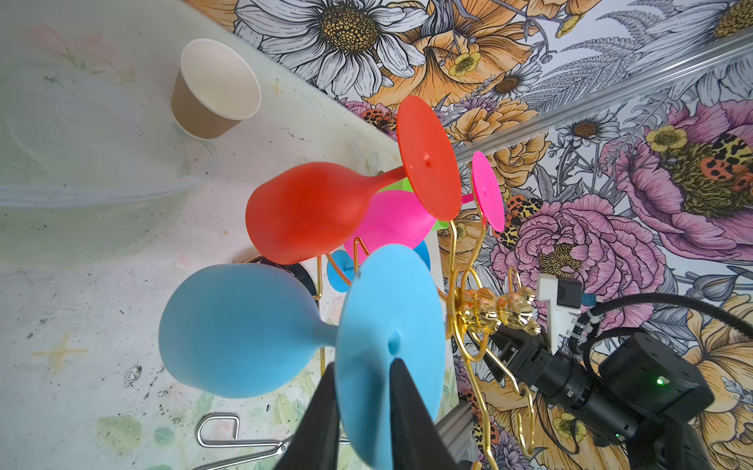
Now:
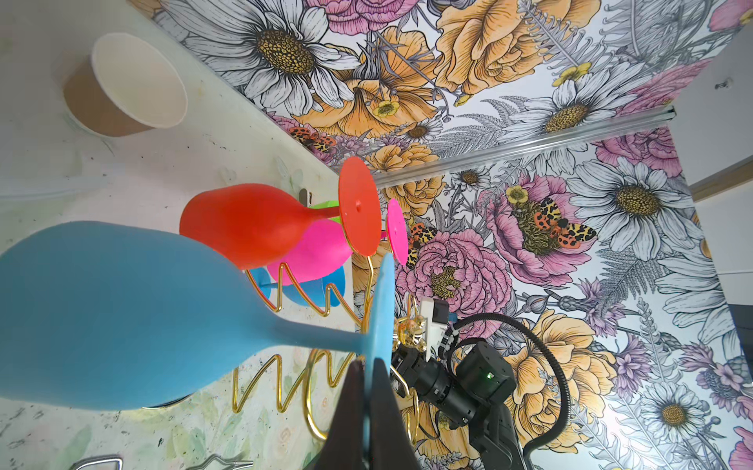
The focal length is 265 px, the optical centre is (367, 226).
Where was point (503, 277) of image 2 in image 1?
[650, 252]
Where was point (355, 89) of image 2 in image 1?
[426, 50]
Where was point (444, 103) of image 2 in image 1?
[541, 38]
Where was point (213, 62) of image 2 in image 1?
[286, 60]
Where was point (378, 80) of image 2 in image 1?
[452, 30]
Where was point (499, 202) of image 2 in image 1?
[635, 153]
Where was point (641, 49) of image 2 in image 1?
out of view
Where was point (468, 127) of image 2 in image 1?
[579, 62]
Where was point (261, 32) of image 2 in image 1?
[322, 13]
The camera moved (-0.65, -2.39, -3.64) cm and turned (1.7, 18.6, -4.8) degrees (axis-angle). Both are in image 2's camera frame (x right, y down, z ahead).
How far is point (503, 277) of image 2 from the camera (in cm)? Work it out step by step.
In image 1: (650, 252)
Lens distortion: small
Corrected for the turn = (650, 252) rotated by (-1.7, -18.6, 4.8) degrees = (508, 269)
Shift in y = 269 - 277 = -8 px, too small to triangulate
Depth by eye ~ 80.6 cm
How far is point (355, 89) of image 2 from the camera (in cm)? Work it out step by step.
In image 1: (426, 50)
Lens distortion: small, but non-square pixels can throw off triangulation
Depth by eye ~ 57.8 cm
